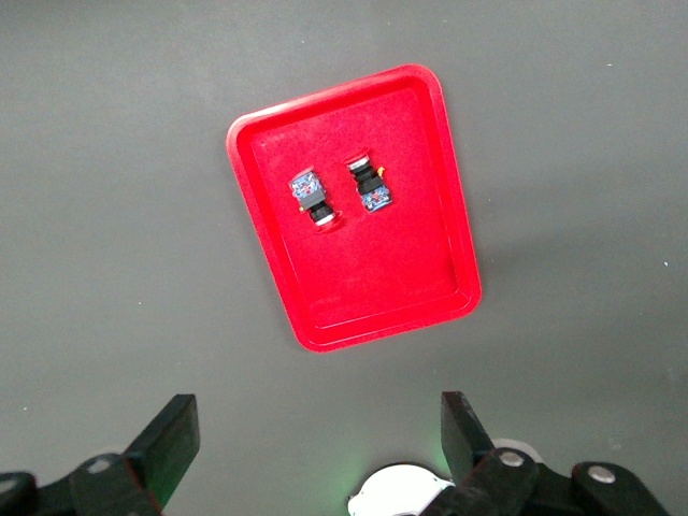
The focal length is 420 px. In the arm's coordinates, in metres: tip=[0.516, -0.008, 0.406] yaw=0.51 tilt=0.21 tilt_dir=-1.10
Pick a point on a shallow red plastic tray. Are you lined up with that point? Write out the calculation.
Shallow red plastic tray: pixel (392, 271)
Going straight down, the gripper lands at: (341, 219)
Offset right in the picture: about 0.069 m
Offset up in the picture: about -0.074 m
Picture right, in the arm's axes = (cos(yaw), sin(yaw)) = (cos(0.51), sin(0.51)) = (0.873, 0.488)
Picture up, in the arm's axes = (-sin(yaw), cos(yaw)) = (-0.488, 0.873)
Move = offset right * picture right + offset up * picture up = 0.069 * (0.873, 0.488) + (-0.074) * (-0.488, 0.873) = (0.096, -0.031) m
Target = tip + move = (0.516, -0.008) + (0.096, -0.031) = (0.612, -0.039) m
Distance to move = sqrt(0.096^2 + (-0.031)^2) = 0.101 m
Lined up (within 0.02 m)? 0.101 >= 0.02, so no
